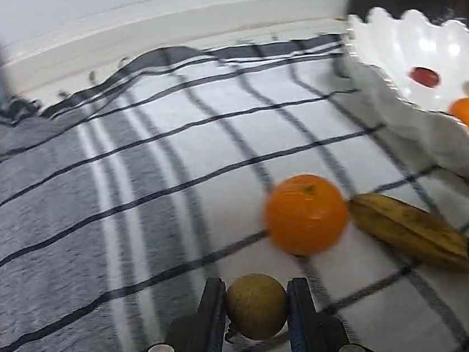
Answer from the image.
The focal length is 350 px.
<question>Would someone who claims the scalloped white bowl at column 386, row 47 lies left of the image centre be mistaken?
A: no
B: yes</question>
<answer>B</answer>
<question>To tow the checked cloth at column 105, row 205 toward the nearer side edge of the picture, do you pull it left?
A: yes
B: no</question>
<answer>A</answer>
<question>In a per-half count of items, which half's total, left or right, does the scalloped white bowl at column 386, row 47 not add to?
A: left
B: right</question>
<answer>A</answer>
